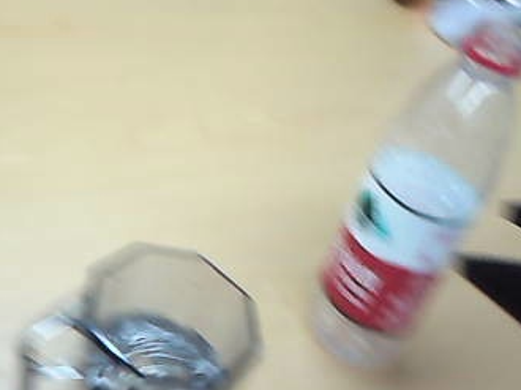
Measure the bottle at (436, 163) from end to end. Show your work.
True size ≈ 23.6 cm
Opposite edges: (334, 352), (512, 25)
Size in pixels = √((512 − 334)² + (352 − 25)²) = 372 px
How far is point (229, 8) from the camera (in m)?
0.941
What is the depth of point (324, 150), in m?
0.696
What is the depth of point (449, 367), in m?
0.496
